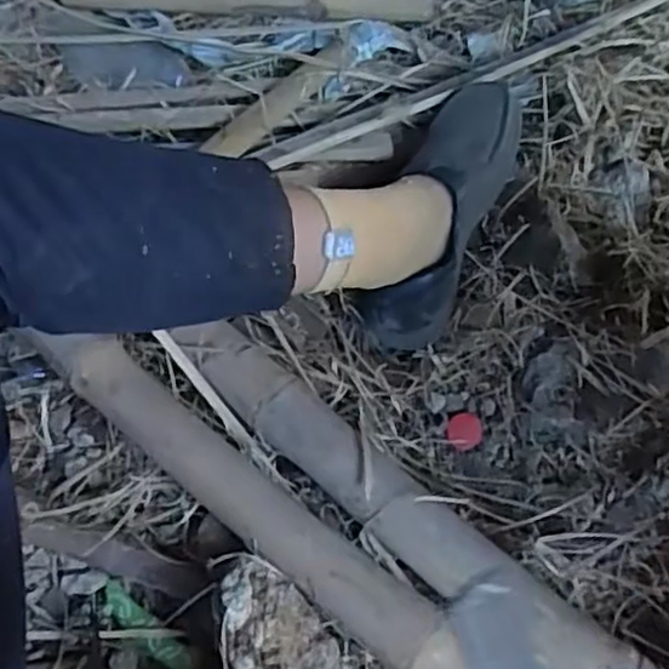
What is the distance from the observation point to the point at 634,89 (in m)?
0.731

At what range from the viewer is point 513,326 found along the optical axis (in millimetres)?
664

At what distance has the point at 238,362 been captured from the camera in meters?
0.614

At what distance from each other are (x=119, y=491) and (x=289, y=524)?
0.142 m

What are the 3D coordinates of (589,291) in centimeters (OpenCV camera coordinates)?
(23.1, -4.0, 67.9)

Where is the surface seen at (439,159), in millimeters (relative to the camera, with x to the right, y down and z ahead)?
(92, -154, 653)

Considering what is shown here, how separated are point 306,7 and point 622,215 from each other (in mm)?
422

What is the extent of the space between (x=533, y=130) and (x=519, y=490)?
37.0 centimetres

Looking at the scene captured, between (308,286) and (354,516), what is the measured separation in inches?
7.00

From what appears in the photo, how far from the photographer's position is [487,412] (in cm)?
65.9

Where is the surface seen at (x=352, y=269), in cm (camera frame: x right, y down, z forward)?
(1.4, -5.4, 61.4)

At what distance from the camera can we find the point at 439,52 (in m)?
0.804

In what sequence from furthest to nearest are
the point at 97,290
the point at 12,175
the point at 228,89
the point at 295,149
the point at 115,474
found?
1. the point at 228,89
2. the point at 295,149
3. the point at 115,474
4. the point at 97,290
5. the point at 12,175

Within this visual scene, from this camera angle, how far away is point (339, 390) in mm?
631

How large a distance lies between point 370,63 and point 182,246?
40.2cm

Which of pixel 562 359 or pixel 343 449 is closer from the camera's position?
pixel 343 449

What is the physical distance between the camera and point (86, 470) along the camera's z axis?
0.629 m

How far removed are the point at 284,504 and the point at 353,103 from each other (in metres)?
0.415

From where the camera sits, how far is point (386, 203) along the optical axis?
0.618 metres

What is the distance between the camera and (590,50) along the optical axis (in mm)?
730

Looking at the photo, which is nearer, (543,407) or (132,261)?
(132,261)

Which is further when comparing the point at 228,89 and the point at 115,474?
the point at 228,89

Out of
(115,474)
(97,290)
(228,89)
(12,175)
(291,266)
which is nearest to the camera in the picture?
(12,175)
